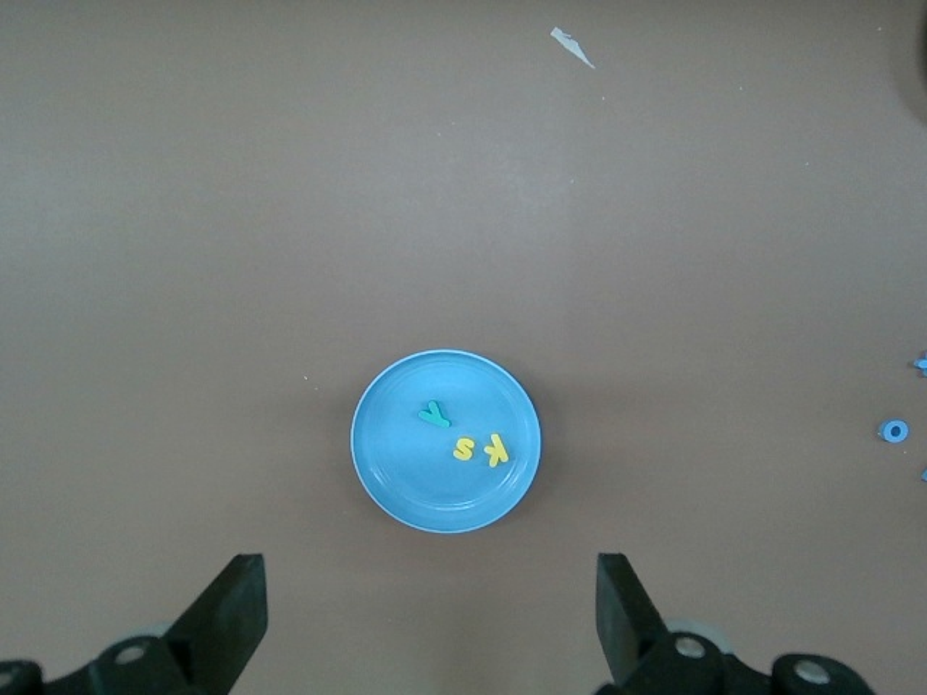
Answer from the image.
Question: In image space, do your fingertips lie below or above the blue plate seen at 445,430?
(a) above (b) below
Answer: b

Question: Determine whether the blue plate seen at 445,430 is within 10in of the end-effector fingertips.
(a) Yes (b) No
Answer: b

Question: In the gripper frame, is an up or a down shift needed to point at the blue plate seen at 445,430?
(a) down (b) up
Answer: a

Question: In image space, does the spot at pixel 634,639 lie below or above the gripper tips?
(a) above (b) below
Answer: b

